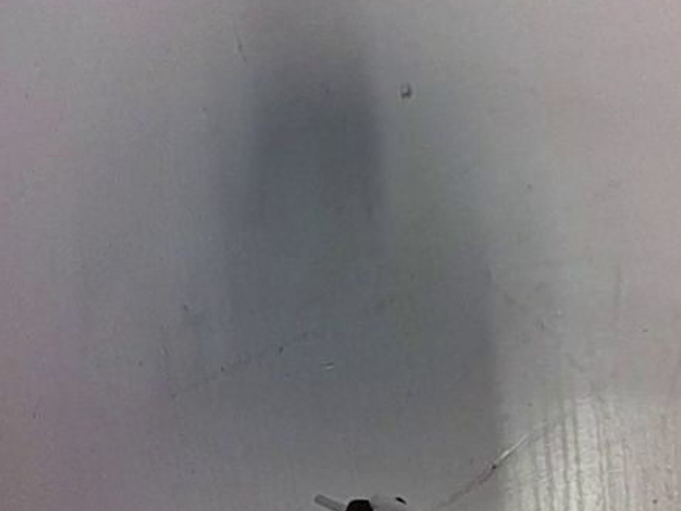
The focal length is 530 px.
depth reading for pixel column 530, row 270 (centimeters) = 14.7
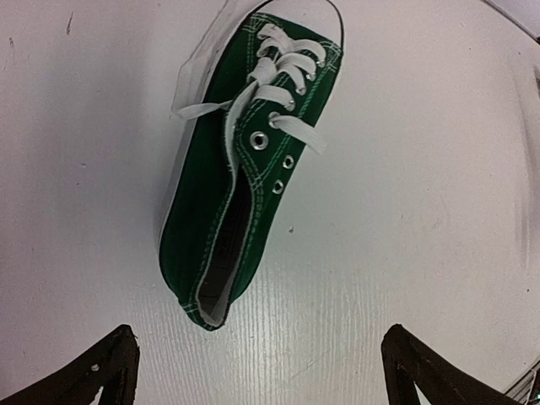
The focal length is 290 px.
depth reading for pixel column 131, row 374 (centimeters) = 8.3
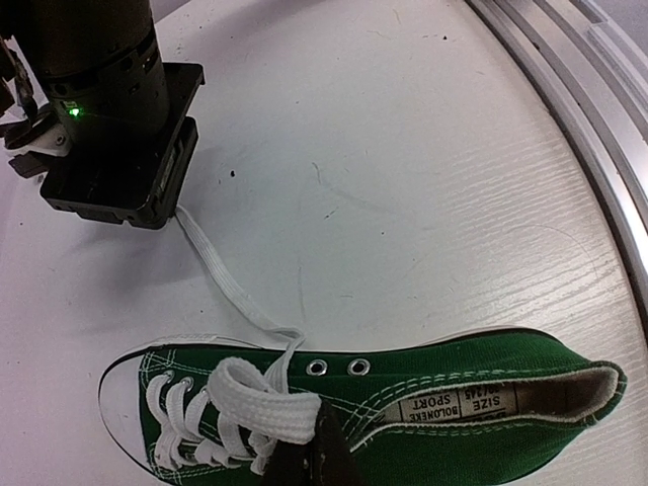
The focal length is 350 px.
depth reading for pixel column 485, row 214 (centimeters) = 16.2
